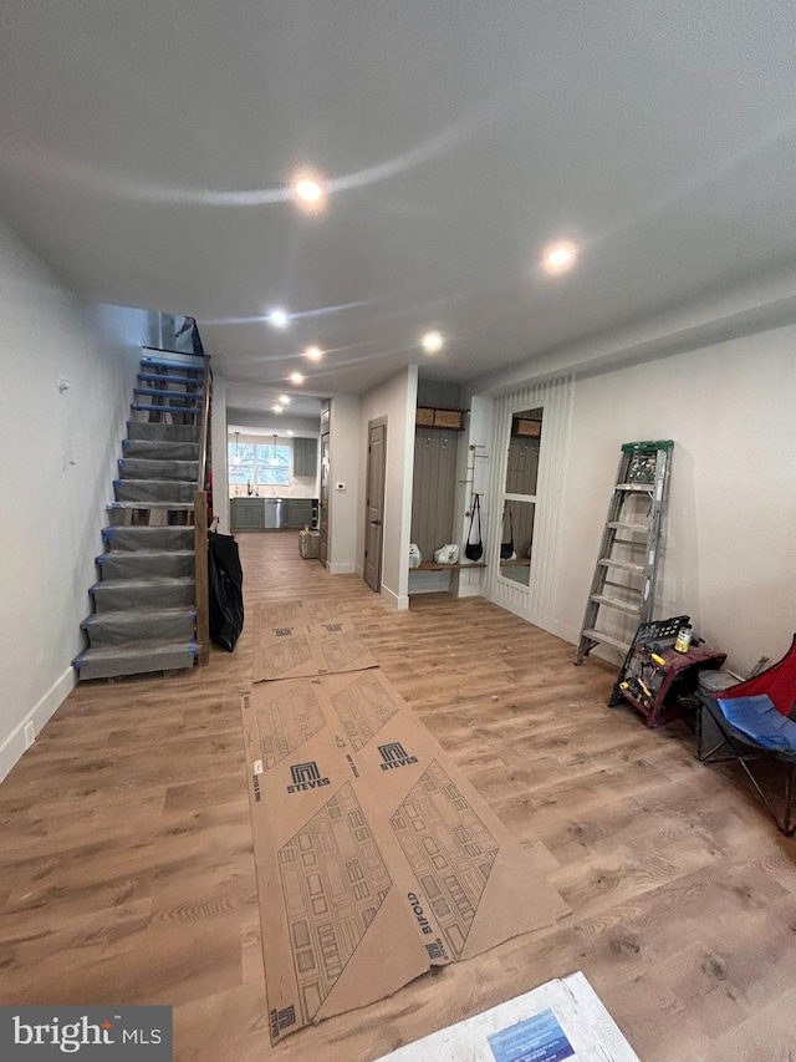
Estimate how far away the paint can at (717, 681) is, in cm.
237.3
